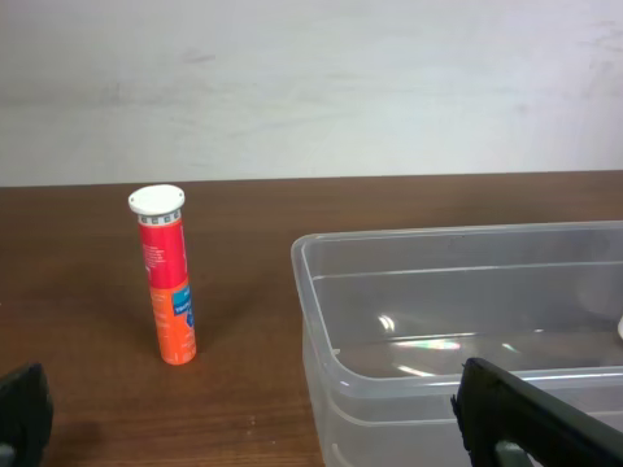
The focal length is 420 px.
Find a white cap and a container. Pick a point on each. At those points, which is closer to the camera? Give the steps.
White cap: at (155, 200), depth ≈ 26.2 cm
Container: at (422, 299), depth ≈ 32.3 cm
Depths: 26.2 < 32.3
Closer: white cap
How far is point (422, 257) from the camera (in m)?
0.304
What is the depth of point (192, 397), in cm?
29.9
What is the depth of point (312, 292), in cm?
23.5
